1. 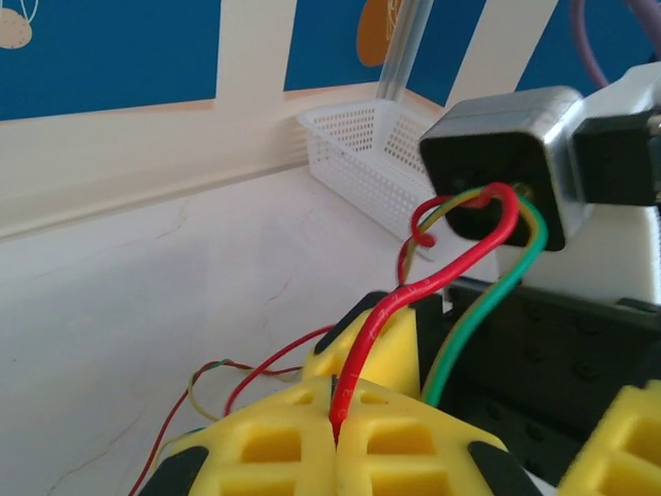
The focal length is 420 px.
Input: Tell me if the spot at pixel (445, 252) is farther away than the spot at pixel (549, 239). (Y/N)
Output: Y.
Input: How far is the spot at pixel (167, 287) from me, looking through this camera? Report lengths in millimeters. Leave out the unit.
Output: 466
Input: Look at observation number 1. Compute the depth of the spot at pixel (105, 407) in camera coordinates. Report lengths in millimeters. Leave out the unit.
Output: 350
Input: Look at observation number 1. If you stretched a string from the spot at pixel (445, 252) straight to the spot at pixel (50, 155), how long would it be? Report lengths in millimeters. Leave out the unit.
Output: 514
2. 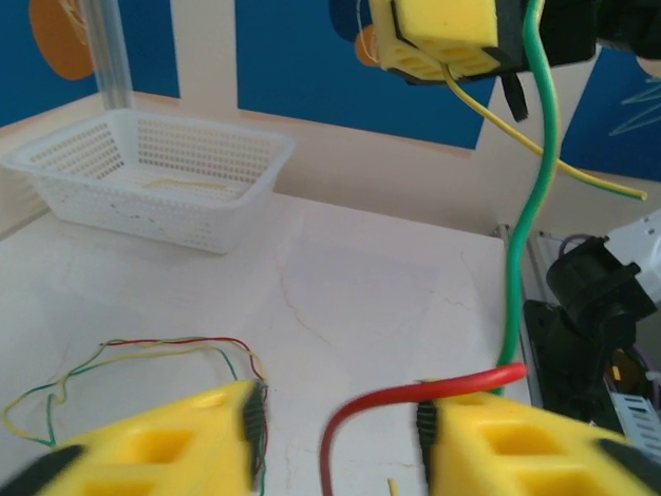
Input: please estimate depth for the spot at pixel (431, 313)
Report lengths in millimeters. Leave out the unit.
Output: 528
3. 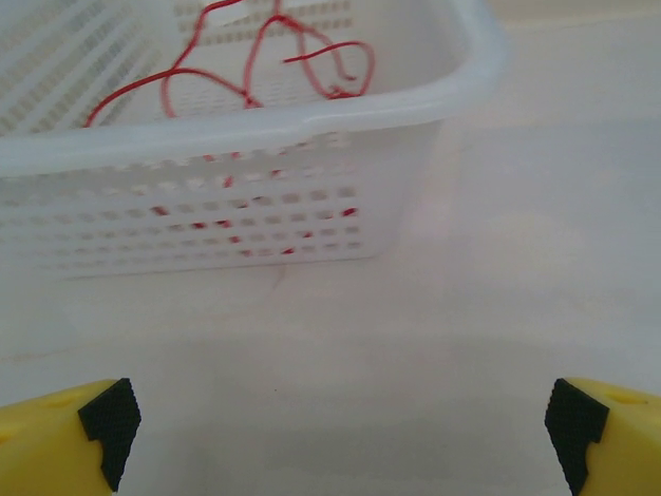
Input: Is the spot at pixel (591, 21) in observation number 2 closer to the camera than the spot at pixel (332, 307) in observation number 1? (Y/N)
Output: Y.
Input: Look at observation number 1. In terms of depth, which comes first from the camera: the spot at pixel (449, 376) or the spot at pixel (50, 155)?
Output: spot at pixel (449, 376)
